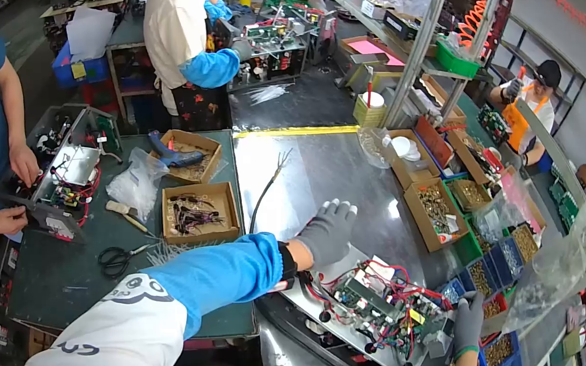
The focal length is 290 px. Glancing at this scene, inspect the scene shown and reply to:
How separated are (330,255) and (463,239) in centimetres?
72.8

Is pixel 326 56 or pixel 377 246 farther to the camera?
pixel 326 56

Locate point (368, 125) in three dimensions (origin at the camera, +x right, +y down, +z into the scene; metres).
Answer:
(0.331, -0.234, 1.189)

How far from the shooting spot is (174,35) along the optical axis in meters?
0.783

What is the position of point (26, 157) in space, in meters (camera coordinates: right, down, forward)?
(-0.690, -0.040, 0.508)

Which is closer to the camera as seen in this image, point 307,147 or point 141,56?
point 307,147

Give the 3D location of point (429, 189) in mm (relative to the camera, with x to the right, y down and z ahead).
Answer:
(531, 41, 1023)

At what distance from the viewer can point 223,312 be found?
2.263 ft

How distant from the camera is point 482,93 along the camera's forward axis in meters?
2.399

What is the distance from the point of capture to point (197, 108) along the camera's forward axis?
111.9cm

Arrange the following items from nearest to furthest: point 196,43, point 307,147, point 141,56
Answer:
point 196,43 → point 307,147 → point 141,56

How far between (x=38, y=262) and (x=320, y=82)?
1431 millimetres

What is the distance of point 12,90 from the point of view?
0.471m

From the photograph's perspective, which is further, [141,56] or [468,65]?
[141,56]

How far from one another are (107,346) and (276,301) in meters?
0.586

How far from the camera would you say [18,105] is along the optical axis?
49.1cm

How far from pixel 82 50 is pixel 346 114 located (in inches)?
70.87

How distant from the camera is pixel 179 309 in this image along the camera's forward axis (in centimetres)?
27.1

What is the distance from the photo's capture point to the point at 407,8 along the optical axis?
1.235 meters

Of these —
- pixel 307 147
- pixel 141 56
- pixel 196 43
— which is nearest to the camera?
pixel 196 43

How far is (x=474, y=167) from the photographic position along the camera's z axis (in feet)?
3.327

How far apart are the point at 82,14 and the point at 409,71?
219.5 centimetres

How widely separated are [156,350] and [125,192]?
0.706 meters
